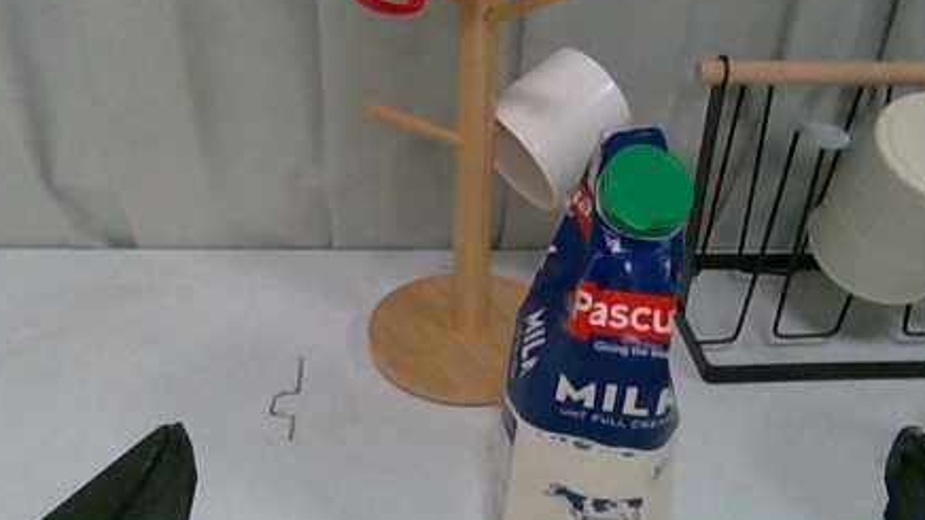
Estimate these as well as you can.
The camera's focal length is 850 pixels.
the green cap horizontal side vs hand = Right.
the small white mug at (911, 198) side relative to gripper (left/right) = Right.
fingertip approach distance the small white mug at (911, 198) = 0.304 m.
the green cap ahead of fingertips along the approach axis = 0.182 m.
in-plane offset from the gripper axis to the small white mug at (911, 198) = 0.226 m right, 0.118 m down.
